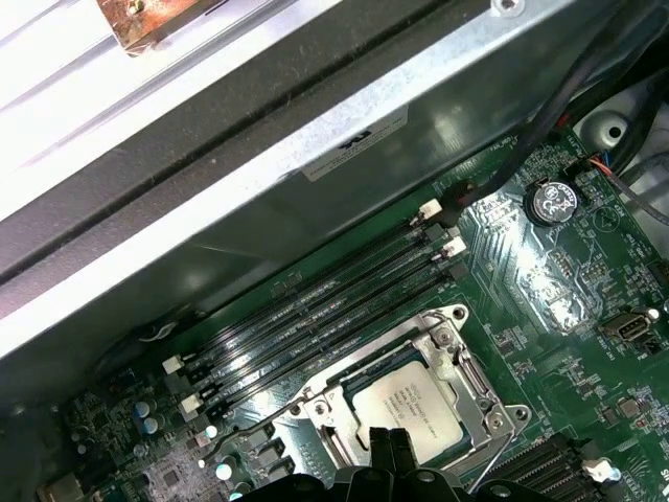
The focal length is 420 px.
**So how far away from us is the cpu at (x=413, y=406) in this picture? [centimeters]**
19.3

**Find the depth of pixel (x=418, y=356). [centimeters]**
19.6

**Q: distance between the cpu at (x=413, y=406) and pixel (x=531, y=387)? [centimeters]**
5.9

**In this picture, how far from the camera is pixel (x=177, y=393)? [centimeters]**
20.3

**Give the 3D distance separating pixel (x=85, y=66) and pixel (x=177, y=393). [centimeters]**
17.8

